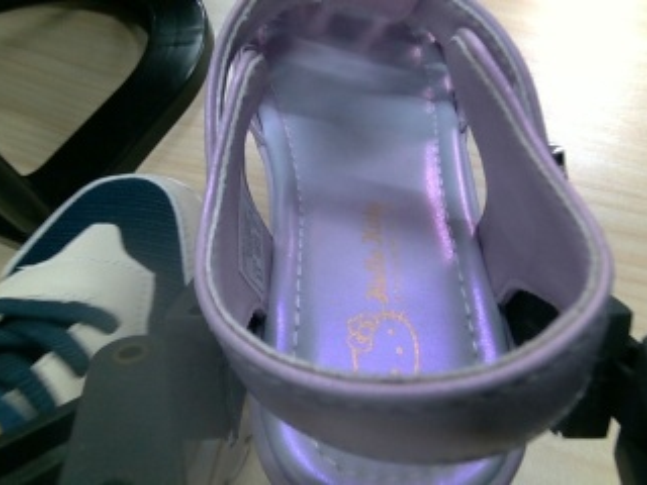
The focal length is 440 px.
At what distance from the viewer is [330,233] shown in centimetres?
10.3

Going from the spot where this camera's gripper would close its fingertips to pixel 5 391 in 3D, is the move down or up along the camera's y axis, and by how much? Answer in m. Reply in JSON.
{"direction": "down", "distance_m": 0.028}

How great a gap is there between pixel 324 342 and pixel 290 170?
51 mm

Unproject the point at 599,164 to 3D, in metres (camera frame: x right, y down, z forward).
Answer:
(0.131, -0.037, 0.204)

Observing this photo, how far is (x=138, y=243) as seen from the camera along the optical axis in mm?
145

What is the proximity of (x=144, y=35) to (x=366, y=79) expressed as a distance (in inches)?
8.90

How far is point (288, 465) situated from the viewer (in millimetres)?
76

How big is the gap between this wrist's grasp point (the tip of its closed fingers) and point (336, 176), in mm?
26

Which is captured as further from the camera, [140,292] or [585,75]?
[585,75]

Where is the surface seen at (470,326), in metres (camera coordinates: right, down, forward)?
(0.030, 0.017, 0.087)

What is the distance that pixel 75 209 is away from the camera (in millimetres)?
156

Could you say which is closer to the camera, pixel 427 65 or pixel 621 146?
pixel 427 65

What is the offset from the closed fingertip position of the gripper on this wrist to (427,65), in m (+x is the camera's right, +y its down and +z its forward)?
(0.020, -0.061, 0.021)

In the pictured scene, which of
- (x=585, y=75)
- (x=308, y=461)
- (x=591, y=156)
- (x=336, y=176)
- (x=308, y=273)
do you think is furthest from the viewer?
(x=585, y=75)

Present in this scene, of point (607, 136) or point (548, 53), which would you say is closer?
point (607, 136)

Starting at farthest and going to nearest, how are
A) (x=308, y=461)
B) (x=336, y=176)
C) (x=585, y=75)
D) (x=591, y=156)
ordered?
(x=585, y=75), (x=591, y=156), (x=336, y=176), (x=308, y=461)

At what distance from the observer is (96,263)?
5.37 inches

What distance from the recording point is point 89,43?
11.58 inches

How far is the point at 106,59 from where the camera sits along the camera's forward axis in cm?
28.2

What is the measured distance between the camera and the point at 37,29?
1.014 ft

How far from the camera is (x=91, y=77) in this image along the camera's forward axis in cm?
27.3

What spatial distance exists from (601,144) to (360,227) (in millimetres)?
172

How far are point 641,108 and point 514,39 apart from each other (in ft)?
0.272

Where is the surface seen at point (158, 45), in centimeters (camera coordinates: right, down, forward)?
(-10.0, -12.0, 27.0)

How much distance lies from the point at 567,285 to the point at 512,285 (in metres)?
0.017

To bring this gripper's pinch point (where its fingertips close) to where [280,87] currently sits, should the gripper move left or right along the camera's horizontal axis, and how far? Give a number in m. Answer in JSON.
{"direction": "left", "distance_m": 0.026}

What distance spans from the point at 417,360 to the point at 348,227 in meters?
0.035
